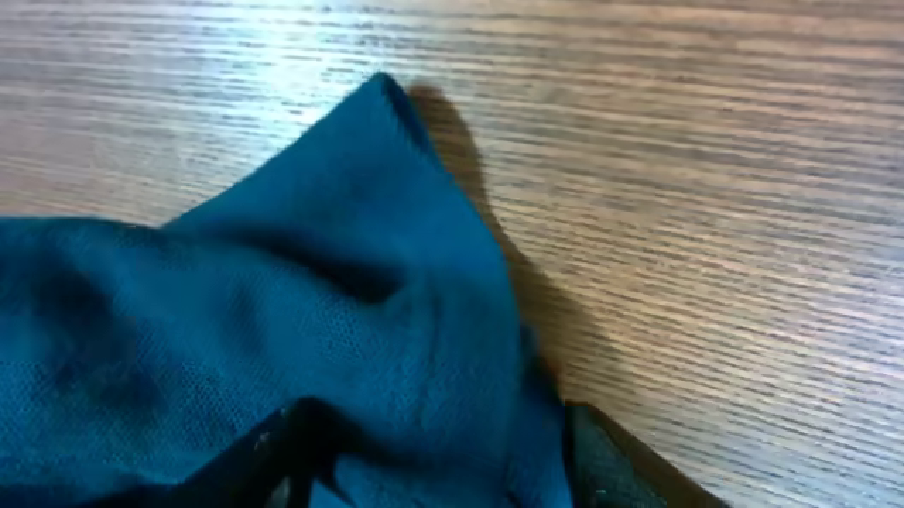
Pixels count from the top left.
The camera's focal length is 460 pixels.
Can you tell me the distance from the gripper's fingers to the blue knit garment at (318, 289)? Tell me briefly.
Roughly 3.9 cm.
